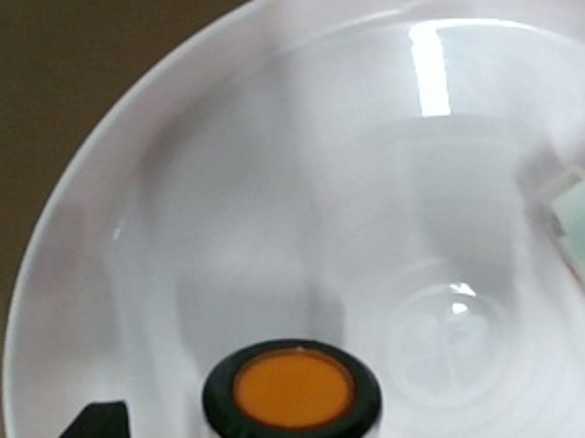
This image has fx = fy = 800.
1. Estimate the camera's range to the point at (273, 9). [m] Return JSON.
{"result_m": 0.151}
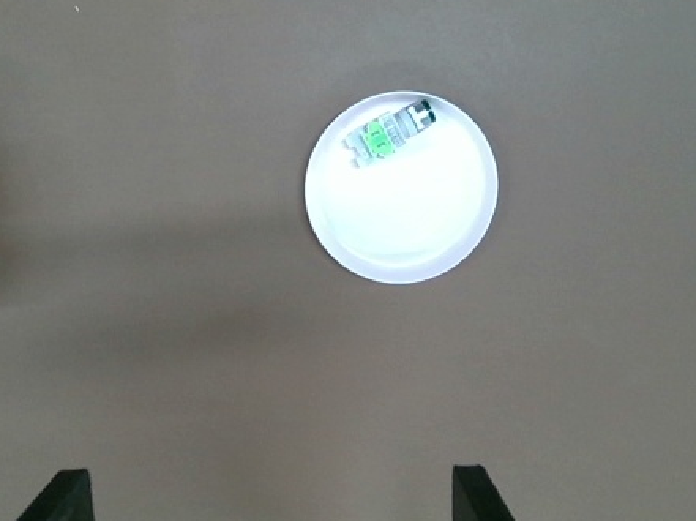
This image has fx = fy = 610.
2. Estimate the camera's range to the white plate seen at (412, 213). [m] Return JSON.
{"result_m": 0.608}
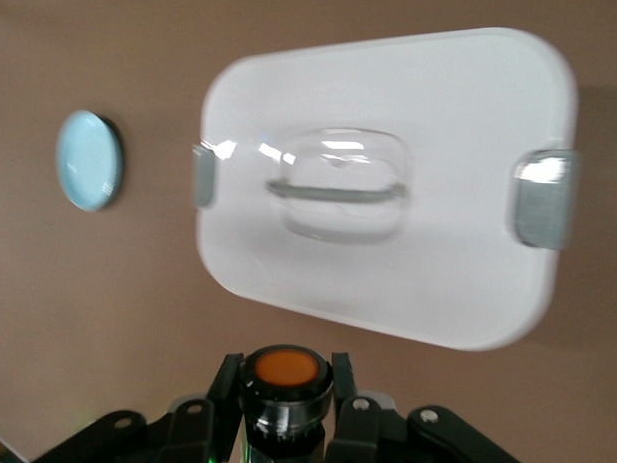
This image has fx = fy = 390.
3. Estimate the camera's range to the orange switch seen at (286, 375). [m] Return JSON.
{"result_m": 0.143}
